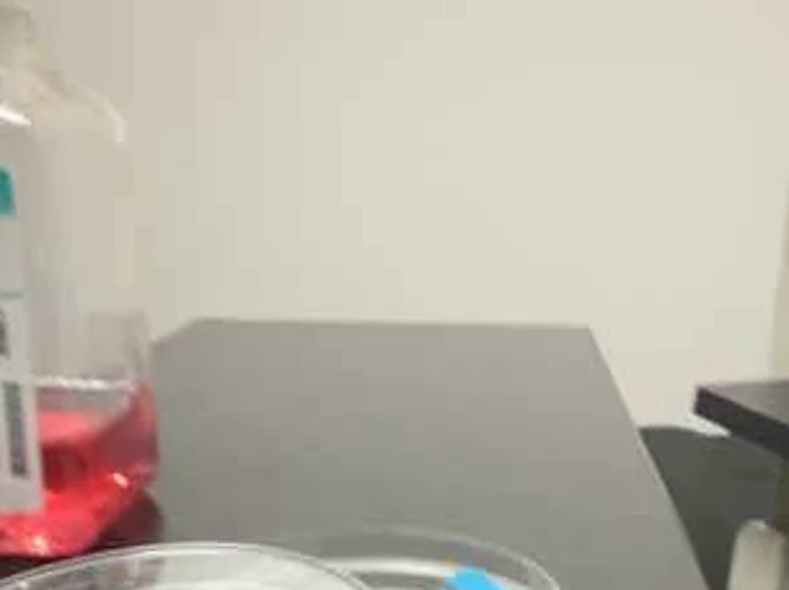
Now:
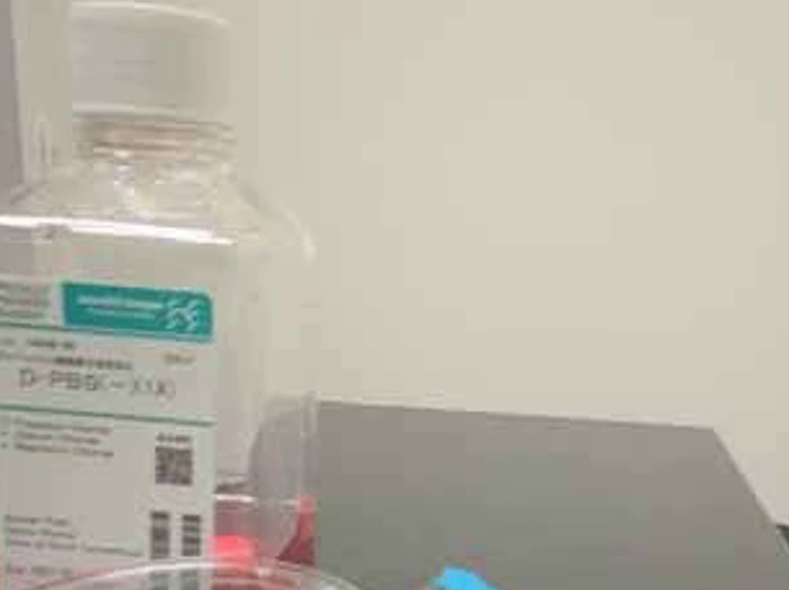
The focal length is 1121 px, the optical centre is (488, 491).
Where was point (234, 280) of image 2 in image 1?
[34, 159]
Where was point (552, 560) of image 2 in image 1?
[403, 438]
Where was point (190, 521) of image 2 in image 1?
[10, 390]
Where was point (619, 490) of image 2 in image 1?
[483, 380]
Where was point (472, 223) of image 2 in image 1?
[363, 143]
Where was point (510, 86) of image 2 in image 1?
[392, 1]
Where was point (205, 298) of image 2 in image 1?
[4, 175]
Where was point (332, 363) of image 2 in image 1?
[234, 291]
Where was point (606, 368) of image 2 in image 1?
[506, 283]
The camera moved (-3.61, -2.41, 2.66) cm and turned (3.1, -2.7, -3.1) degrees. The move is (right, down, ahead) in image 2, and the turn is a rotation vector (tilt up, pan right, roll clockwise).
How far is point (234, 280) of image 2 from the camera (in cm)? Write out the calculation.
Same point in image 1: (34, 159)
Lens distortion: small
With the camera's turn undone = (34, 159) rotated by (-3.1, 2.7, 3.1) degrees = (117, 207)
Disparity in x = 117 − 234 = -117 px
Pixels from centre = 117 − 488 = -371 px
Depth = (focal length × move right − pixels from centre × move ahead) ÷ disparity = (1121 × (-3.61) − (-371) × 2.66) ÷ (-117) = (-4046.81 − (-986.86)) ÷ (-117) = -3059.95 ÷ (-117) = 26.2 cm
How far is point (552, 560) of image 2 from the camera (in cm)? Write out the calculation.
Same point in image 1: (403, 438)
Lens distortion: small
With the camera's turn undone = (403, 438) rotated by (-3.1, 2.7, 3.1) degrees = (457, 496)
Disparity in x = 457 − 552 = -95 px
Pixels from centre = 457 − 488 = -31 px
Depth = (focal length × move right − pixels from centre × move ahead) ÷ disparity = (1121 × (-3.61) − (-31) × 2.66) ÷ (-95) = (-4046.81 − (-82.46)) ÷ (-95) = -3964.35 ÷ (-95) = 41.7 cm
